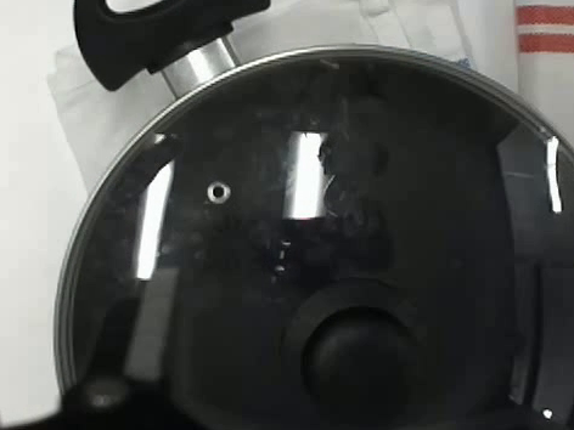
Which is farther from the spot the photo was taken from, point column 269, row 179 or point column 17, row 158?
point column 17, row 158

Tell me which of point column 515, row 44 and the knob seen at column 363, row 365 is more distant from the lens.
point column 515, row 44

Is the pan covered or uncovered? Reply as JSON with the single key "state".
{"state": "covered"}

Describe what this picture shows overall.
A dark pan with a glass lid fills most of the view, seen from above, with its black handle at the upper left. The lid has a metal rim and reflects bright lights. Pale cloth lies behind it on a white surface, and there are orange-red stripes at the upper right.

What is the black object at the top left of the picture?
It is the handle of the pan.

